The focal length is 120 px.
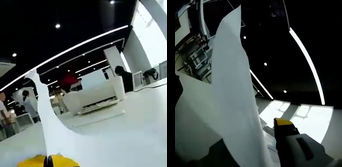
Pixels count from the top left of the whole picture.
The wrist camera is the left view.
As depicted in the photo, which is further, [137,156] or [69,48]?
[69,48]

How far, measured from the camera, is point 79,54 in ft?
17.486

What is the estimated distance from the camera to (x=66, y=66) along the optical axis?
5.698 m

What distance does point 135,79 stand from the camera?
241.9cm

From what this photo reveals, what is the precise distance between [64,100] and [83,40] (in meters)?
3.834

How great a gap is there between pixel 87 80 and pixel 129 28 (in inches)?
177.31

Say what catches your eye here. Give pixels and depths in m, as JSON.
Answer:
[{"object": "white paper sheet", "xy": [102, 151], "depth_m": 0.199}]

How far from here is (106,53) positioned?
223.34 inches

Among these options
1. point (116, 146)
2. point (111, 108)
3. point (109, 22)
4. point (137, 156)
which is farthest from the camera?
point (109, 22)

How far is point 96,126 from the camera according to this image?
37.6 cm

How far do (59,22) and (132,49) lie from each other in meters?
3.629

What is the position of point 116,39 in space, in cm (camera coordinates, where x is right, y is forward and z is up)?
(169.5, 520.8, 213.6)

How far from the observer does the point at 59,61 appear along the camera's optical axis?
514.9cm

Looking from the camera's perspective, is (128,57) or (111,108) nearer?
(111,108)

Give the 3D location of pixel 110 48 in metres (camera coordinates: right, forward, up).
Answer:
(1.439, 5.656, 1.804)

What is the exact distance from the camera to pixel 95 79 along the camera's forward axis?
1021mm

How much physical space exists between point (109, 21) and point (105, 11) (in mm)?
650

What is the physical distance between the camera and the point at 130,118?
0.330m
